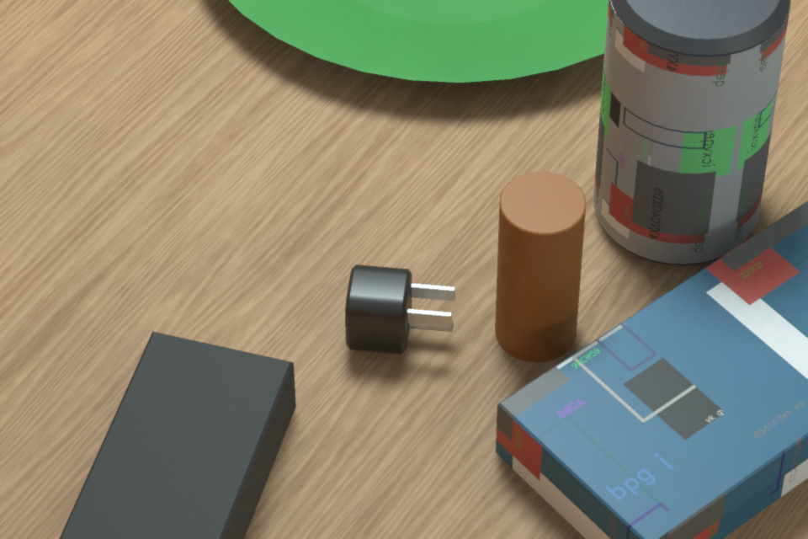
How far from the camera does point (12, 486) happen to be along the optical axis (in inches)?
37.01

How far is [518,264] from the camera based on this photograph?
3.076ft

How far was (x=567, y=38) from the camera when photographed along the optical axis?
1073 millimetres

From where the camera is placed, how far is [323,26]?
42.50 inches

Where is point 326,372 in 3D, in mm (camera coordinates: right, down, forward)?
(-29, 39, 974)

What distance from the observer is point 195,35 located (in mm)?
1095

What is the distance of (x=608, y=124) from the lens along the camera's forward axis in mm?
975

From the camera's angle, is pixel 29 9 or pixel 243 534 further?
pixel 29 9

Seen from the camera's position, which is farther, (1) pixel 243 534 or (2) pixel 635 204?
(2) pixel 635 204

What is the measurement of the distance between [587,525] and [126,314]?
20.3 cm

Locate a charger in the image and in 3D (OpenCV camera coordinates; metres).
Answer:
(390,309), at (-0.005, 0.015, 0.959)

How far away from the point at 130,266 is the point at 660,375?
218mm

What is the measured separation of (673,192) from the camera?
973 mm

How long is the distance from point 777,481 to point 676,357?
58 millimetres

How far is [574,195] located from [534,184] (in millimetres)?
15

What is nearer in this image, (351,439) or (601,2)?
(351,439)

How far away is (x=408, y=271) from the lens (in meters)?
0.970

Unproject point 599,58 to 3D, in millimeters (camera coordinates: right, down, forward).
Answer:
(83, -89, 1086)
